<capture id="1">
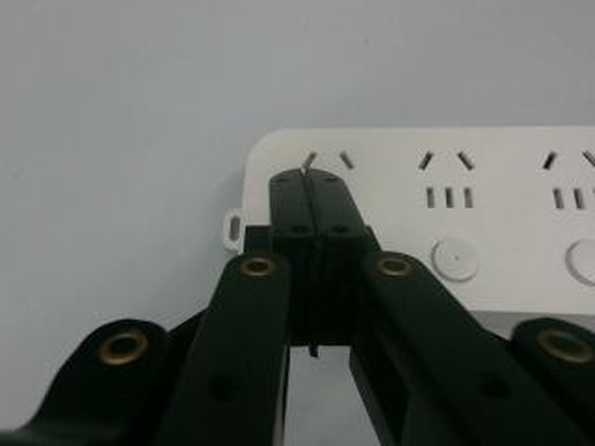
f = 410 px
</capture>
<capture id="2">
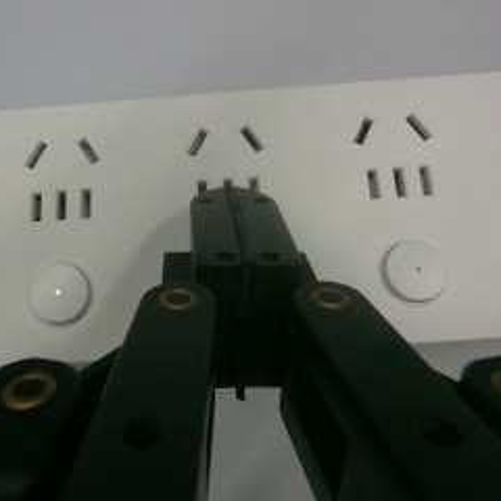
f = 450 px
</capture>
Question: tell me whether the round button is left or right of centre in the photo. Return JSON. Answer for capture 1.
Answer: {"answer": "right"}

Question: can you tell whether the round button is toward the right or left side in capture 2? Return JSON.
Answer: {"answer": "left"}

